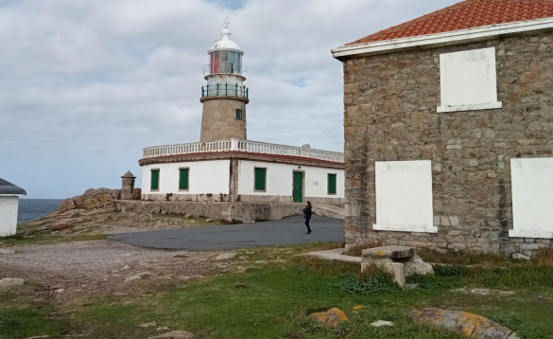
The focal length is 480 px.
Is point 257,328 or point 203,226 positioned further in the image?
point 203,226

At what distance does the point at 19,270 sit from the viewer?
11.3m

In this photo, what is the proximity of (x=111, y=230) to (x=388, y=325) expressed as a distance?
64.3 feet

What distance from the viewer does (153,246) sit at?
15.9 m

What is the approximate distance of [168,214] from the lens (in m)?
27.6

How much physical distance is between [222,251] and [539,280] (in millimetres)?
8280

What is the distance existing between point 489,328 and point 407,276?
367cm

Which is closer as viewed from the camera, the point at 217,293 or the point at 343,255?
the point at 217,293

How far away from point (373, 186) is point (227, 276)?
4196 mm

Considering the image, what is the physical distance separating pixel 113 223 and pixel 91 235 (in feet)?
15.6

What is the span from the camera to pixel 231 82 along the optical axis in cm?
3100

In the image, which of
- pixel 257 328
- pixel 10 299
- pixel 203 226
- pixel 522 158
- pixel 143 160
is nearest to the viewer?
pixel 257 328

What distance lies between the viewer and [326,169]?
31.4m

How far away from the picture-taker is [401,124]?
11.4 meters

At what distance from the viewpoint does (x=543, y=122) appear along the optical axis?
33.3ft

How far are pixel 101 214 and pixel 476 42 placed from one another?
78.5ft

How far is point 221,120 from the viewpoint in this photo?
30468 millimetres

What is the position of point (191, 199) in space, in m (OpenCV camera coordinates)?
(-4.93, 1.72, 27.48)

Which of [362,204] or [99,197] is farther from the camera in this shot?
[99,197]

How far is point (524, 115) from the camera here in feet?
33.8

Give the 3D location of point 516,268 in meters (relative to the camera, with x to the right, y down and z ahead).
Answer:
(4.49, 1.85, 9.35)

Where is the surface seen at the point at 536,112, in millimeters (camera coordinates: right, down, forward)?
(5360, -1190, 10209)

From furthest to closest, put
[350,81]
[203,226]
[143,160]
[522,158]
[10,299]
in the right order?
[143,160], [203,226], [350,81], [522,158], [10,299]
